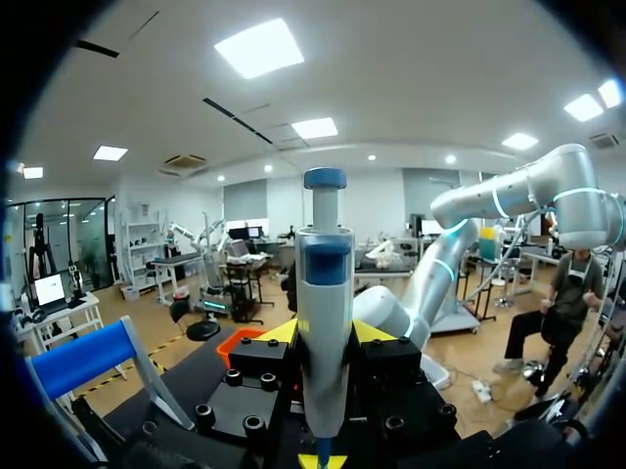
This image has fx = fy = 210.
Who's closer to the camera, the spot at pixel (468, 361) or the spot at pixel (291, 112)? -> The spot at pixel (468, 361).
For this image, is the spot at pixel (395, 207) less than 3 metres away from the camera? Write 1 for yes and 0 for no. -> 0
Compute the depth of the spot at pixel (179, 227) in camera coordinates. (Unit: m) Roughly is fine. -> 2.3 metres.
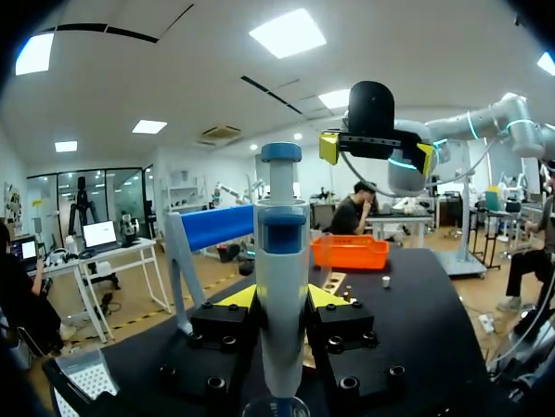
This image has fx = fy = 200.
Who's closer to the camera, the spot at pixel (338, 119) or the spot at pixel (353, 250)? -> The spot at pixel (353, 250).
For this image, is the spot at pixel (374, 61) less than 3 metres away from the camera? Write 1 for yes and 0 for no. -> 1
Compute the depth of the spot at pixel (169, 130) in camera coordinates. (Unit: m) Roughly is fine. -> 3.4 metres.
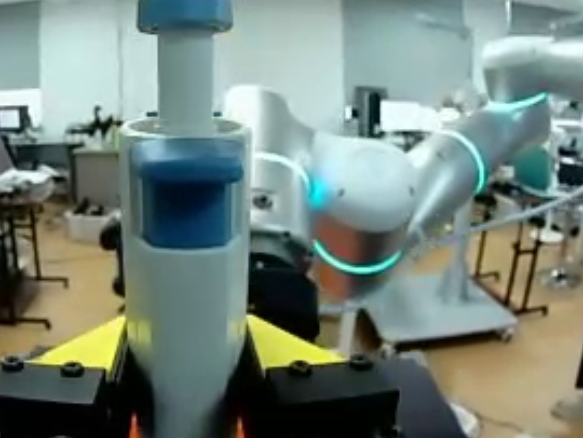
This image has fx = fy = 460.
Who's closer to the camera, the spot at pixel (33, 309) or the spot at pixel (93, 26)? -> The spot at pixel (33, 309).
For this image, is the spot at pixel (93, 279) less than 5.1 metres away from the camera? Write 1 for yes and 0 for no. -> 1
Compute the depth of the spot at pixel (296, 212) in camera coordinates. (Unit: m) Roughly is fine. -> 0.4 metres.
